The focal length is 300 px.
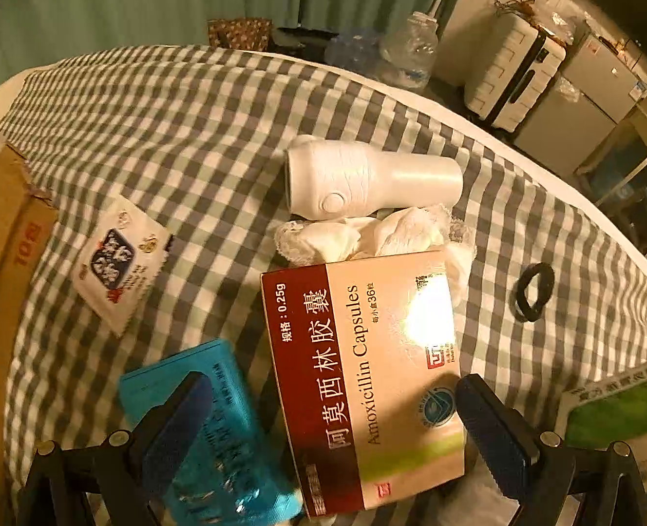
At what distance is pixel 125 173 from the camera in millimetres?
162

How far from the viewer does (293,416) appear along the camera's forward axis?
9.8cm

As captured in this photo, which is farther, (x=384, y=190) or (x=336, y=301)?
(x=384, y=190)

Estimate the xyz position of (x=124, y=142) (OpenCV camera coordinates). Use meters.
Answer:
(-0.145, -0.092, 0.172)

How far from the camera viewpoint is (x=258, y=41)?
1.138 meters

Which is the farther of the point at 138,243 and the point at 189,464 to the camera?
the point at 138,243

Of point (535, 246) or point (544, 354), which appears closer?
point (544, 354)

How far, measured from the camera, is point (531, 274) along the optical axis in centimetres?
16.4

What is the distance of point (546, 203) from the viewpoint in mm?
168

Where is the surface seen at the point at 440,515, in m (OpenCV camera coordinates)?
(0.061, 0.131, 0.106)

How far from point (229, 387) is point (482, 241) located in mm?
171

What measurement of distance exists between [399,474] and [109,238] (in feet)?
0.637

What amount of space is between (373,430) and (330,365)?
1.22 inches

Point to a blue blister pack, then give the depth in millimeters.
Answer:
(209, 449), 112 millimeters

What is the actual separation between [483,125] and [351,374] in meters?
1.540

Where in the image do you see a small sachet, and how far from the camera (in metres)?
(119,259), 0.142 metres

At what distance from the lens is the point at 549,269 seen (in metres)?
0.164

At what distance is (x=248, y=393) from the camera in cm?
12.8

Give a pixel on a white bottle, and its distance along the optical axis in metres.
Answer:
[370, 179], 0.142 metres

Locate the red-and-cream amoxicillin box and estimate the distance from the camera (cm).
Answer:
[365,376], 10.0 cm

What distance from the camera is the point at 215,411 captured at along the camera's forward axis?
0.398ft

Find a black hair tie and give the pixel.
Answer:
(535, 291)
